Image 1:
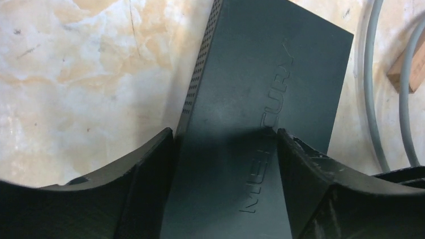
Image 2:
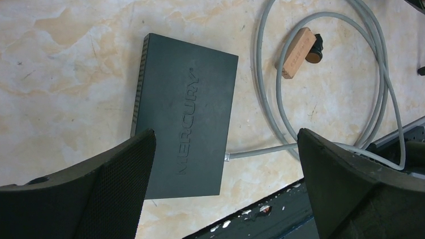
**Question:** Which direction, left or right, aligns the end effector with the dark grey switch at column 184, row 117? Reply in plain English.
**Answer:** Measured against the claw, the dark grey switch at column 184, row 117 lies left.

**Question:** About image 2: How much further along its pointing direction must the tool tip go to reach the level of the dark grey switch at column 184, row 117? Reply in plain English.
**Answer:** Along where the gripper points, the separation between its tips and the dark grey switch at column 184, row 117 is 6.8 cm.

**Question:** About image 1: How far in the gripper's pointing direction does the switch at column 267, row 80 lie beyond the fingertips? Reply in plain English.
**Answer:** Along where the gripper points, the separation between its tips and the switch at column 267, row 80 is 2.4 cm.

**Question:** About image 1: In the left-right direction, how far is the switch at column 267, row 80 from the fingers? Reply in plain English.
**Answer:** The arm's lateral step to align the jaws with the switch at column 267, row 80 is 2.4 cm to the right.

